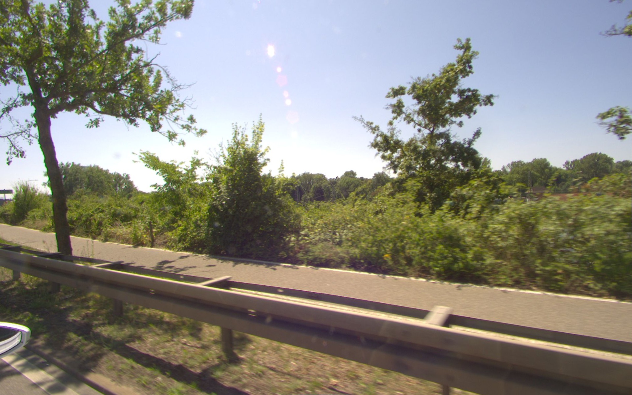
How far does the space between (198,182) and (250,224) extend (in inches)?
304

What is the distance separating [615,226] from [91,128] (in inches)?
425

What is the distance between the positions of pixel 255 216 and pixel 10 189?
31.6m

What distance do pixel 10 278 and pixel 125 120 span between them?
4691 mm

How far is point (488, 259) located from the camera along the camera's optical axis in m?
5.28

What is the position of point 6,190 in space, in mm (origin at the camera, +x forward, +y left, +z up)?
(27416, 26278, 1055)

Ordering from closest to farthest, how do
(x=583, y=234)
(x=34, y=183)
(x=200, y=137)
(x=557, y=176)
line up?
(x=583, y=234)
(x=557, y=176)
(x=200, y=137)
(x=34, y=183)

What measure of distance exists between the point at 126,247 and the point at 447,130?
11453 millimetres

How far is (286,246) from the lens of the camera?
293 inches

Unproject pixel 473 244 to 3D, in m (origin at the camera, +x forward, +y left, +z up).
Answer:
(5.42, -2.63, -0.66)

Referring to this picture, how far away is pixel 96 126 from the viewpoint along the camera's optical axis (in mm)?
8127

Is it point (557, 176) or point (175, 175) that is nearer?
point (557, 176)

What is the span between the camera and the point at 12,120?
13.9m

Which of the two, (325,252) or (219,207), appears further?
(219,207)

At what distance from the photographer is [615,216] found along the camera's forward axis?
183 inches

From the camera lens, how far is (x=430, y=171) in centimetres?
1224

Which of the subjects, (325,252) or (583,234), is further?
(325,252)

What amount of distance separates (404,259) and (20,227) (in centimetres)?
2306

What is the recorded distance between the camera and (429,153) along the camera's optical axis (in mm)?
10976

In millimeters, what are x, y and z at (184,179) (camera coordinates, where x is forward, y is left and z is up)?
(13232, 5398, 946)

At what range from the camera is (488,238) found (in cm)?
539

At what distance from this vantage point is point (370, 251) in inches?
238

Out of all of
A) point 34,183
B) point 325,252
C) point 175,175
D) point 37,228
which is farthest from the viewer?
point 34,183
